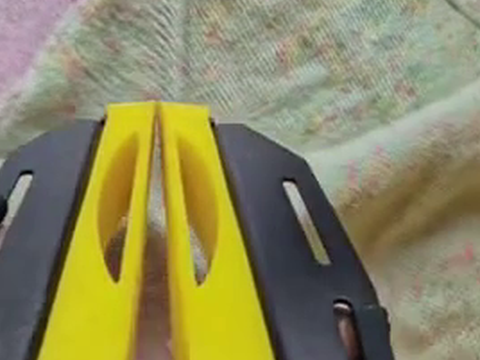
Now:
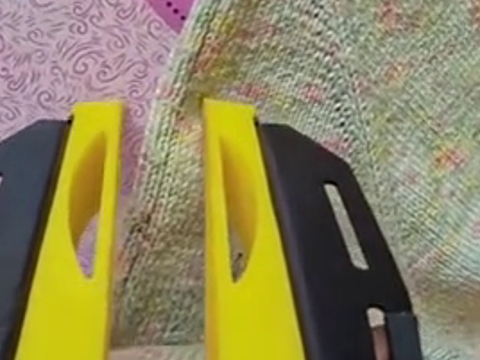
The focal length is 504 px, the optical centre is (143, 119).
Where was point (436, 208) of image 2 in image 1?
hidden
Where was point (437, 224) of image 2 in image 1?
hidden
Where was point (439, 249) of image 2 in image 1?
hidden
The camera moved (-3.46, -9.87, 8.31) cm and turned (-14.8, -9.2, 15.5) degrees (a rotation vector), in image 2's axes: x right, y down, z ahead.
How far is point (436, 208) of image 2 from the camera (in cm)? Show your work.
In image 1: hidden, so can't triangulate
Depth by eye ≈ 18.3 cm
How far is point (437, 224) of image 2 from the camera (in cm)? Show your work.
In image 1: hidden, so can't triangulate
Depth by eye ≈ 18.3 cm
